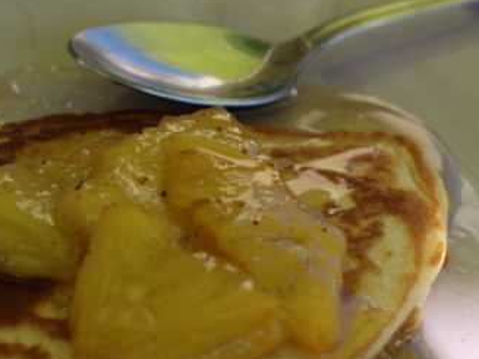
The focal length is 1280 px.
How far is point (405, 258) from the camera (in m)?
0.267
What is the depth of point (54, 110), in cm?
32.4
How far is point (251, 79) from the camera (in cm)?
33.1
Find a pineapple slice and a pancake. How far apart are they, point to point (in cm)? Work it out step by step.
Pineapple slice: at (260, 232), depth ~ 24.8 cm
Pancake: at (38, 309), depth ~ 25.3 cm
Offset across the image ~ 4.6 cm
Depth offset = 25.3 - 24.8 = 0.5 cm
Distance = sqrt(offset across the image**2 + depth offset**2) = sqrt(4.6**2 + 0.5**2) = 4.6 cm
